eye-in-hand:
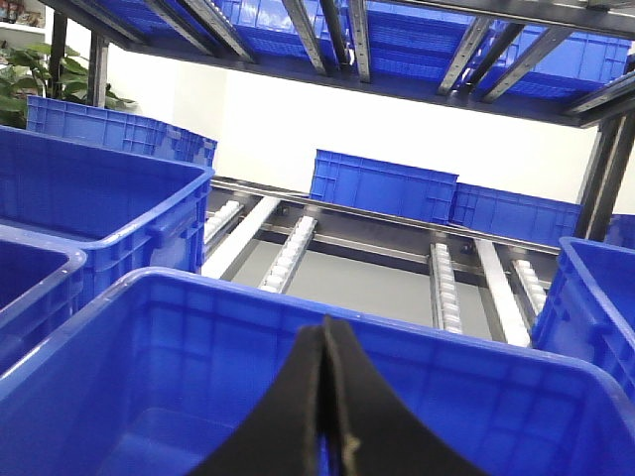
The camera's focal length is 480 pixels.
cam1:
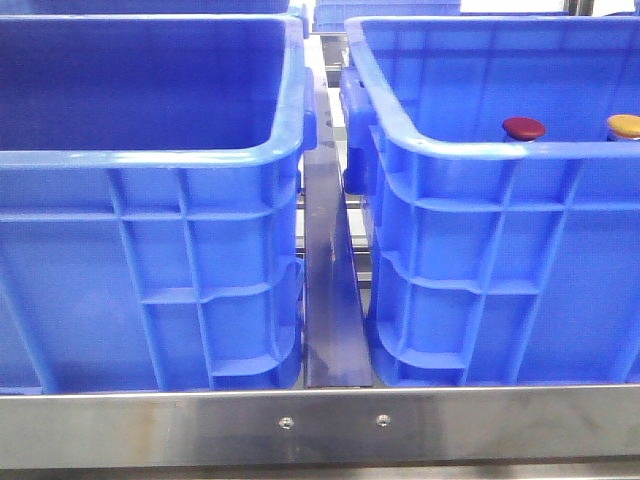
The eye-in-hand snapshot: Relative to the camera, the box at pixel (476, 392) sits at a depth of 16.6 inches.
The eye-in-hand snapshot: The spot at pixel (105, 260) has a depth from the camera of 18.7 inches.
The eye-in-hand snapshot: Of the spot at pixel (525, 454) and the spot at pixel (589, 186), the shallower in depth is the spot at pixel (525, 454).
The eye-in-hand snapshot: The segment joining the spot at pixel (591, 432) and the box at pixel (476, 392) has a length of 3.5 inches.
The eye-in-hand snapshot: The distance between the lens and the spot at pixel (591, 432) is 15.2 inches.
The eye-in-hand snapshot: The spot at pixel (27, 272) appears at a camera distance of 18.2 inches.
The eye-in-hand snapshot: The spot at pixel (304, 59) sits 64.7 inches from the camera.
